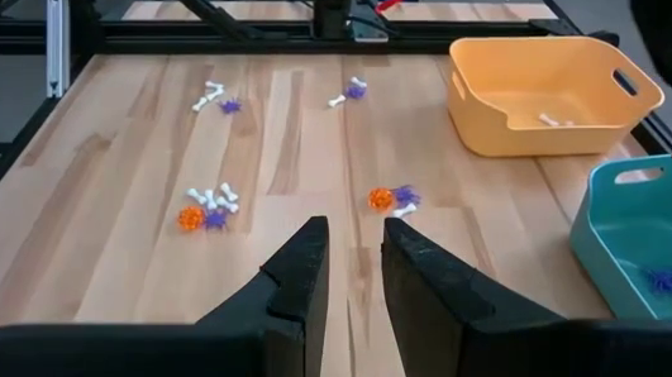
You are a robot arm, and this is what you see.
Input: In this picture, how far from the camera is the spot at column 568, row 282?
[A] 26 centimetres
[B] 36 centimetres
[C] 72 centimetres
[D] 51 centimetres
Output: B
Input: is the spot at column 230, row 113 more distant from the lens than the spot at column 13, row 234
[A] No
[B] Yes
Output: B
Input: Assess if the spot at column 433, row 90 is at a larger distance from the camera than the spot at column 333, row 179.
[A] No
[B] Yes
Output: B
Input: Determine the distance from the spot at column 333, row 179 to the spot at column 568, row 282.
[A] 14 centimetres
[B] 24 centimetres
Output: B
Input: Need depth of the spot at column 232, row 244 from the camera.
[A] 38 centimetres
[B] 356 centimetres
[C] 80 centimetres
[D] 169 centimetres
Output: A
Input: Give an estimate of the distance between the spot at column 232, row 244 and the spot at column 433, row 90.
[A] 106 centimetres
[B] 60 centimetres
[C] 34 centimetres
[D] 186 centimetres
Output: C
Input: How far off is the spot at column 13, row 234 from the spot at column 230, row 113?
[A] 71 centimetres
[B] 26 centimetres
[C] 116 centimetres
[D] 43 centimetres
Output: B
